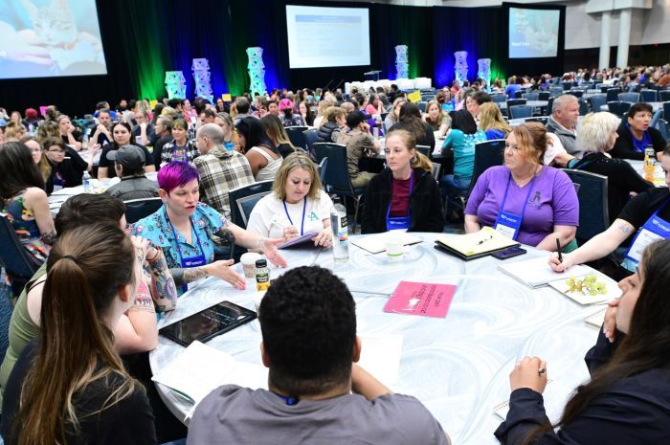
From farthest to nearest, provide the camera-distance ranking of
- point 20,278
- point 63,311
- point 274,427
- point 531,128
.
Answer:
point 20,278 → point 531,128 → point 63,311 → point 274,427

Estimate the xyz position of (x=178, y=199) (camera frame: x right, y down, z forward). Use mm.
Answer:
(-803, -118, 2575)

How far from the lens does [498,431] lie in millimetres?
1210

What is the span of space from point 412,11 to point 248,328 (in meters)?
21.3

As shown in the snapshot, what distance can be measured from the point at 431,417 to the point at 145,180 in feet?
10.7

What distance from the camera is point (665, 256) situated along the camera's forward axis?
1024 millimetres

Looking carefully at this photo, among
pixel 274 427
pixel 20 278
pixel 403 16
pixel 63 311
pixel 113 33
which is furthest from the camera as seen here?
pixel 403 16

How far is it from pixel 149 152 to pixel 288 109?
269 cm

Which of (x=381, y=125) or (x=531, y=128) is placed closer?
(x=531, y=128)

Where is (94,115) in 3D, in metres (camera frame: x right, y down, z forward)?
(-5.67, -2.53, 11.81)

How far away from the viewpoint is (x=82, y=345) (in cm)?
116

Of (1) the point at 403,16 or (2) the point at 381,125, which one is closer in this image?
(2) the point at 381,125

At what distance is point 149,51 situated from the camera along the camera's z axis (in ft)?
46.2

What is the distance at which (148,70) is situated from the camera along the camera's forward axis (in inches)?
556

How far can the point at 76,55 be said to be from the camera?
488 inches

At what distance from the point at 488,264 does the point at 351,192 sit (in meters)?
3.14

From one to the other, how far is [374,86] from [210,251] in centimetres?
1391

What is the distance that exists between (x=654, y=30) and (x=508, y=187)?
26.3 m

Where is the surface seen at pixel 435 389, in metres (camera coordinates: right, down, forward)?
(0.28, 0.47, 1.40)

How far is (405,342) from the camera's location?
1.65 m

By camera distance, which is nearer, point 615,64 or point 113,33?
point 113,33

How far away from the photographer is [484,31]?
22727mm

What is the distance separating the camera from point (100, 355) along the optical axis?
119 cm
